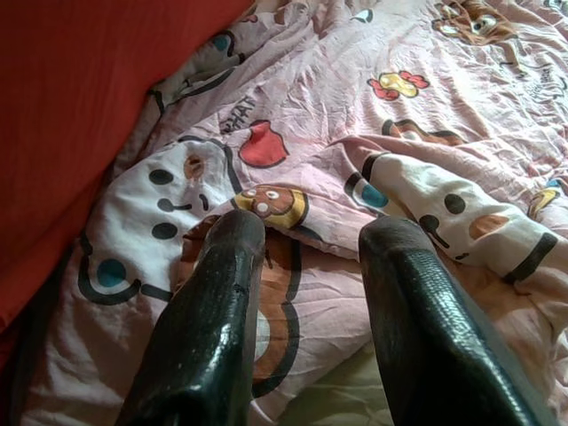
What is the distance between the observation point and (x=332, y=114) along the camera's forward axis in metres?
0.490

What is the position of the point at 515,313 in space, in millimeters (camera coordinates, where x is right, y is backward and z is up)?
(182, -277, -79)

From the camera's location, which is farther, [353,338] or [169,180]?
[169,180]

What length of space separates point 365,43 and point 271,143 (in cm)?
32.4

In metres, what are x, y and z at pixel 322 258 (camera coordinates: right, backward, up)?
(0.035, -0.332, -0.042)

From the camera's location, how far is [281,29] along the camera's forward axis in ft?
2.046

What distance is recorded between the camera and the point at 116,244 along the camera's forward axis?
1.083ft

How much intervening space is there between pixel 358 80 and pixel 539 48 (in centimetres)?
46.6

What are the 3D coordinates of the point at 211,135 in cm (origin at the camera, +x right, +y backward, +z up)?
(-8.6, -42.1, 9.2)

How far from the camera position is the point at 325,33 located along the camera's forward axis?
62.4 cm

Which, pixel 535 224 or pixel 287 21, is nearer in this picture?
pixel 535 224

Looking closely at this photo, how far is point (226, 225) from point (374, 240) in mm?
37

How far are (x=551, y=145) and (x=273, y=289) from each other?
0.435 meters

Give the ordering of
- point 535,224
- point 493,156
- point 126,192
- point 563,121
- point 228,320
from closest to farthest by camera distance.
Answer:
point 228,320
point 535,224
point 126,192
point 493,156
point 563,121

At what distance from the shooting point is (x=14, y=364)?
0.328 meters

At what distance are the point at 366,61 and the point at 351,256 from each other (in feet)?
1.322

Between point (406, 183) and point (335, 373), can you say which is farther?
point (406, 183)

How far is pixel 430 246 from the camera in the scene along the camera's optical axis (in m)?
0.081

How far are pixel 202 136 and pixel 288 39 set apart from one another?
0.290 meters

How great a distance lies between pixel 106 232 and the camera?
13.16 inches

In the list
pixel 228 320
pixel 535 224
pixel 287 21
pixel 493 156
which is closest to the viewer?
pixel 228 320

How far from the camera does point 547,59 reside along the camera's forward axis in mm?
699

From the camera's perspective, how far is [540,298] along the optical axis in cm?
27.5
